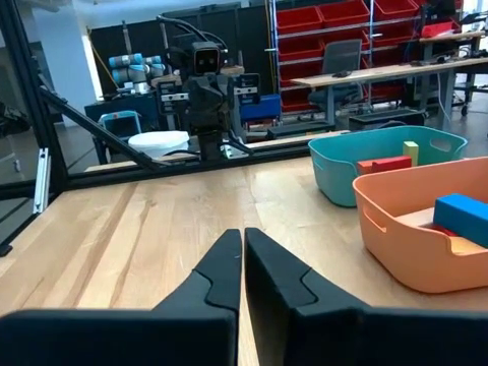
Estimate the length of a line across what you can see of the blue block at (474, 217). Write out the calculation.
True span ≈ 4.1 cm
Edge pixels: (467, 238), (480, 201)
Span in pixels = √((480 - 467)² + (238 - 201)²) = 39 px
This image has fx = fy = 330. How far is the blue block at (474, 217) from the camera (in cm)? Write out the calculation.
Depth = focal length · true span / span in pixels = 330 · 4.1 / 39 = 34.7 cm
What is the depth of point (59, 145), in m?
0.74
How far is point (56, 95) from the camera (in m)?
0.70
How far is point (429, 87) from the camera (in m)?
3.62
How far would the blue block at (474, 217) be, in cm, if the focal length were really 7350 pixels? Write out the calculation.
Depth = focal length · true span / span in pixels = 7350 · 4.1 / 39 = 772.7 cm
